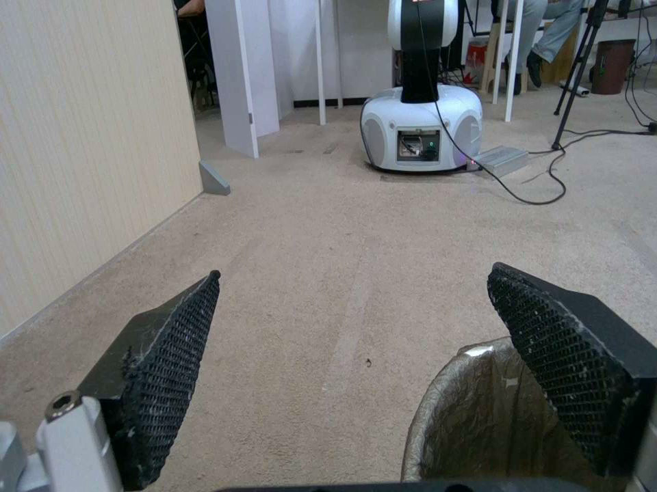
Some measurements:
How much distance separates the camera from point x=411, y=89?
Approx. 1.38 m.
I want to know how far point x=428, y=140 is from point x=411, y=89.
Approx. 0.19 m.
How much distance lies between point x=603, y=61 and point x=396, y=133, point to point?
Approx. 1.84 m.
